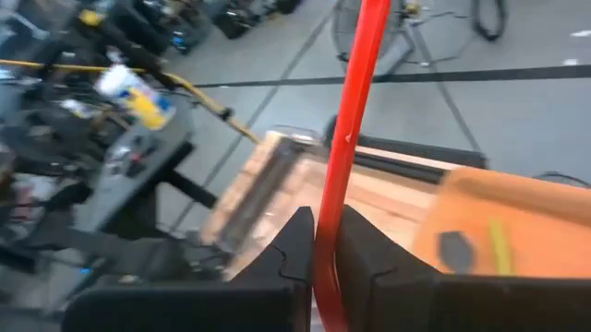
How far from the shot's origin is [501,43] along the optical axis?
1571 mm

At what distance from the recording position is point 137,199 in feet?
2.907

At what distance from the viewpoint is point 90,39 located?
1.026 metres

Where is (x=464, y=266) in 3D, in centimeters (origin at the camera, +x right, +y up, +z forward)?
(20.1, -11.5, 34.7)

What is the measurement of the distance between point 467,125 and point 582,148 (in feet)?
1.402

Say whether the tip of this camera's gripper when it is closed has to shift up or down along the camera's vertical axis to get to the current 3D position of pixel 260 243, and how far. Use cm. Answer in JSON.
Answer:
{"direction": "down", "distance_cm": 13.5}

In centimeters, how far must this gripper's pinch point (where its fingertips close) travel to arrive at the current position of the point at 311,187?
50.0

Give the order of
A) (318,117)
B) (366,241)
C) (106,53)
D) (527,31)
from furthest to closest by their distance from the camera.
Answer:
1. (318,117)
2. (527,31)
3. (106,53)
4. (366,241)

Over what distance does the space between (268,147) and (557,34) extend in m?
1.563

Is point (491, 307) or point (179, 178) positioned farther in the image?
point (179, 178)

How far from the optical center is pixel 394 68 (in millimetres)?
2006

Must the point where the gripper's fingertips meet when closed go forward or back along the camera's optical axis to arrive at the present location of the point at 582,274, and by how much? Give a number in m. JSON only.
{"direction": "forward", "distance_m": 0.188}

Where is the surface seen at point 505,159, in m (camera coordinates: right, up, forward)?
(0.891, 0.037, 1.243)

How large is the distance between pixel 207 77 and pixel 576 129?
456.7 cm

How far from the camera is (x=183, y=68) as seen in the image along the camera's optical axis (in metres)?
5.626

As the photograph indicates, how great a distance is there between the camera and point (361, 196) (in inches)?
20.45

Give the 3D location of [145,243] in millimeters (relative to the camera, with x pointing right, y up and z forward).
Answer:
(-281, -145, 567)

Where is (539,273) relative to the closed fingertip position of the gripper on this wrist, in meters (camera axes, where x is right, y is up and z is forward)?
(0.252, -0.094, 0.207)

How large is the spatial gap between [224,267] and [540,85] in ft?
5.067

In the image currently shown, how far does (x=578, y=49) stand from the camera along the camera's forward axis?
130.7 cm

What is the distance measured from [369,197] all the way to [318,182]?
0.128 m

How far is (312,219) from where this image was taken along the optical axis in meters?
0.092

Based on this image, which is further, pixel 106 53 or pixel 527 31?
pixel 527 31

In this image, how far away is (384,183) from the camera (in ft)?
1.661

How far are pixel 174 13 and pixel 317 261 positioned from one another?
6.321 metres

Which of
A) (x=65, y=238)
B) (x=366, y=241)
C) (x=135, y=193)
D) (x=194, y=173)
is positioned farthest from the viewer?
(x=194, y=173)

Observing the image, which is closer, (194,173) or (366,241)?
(366,241)
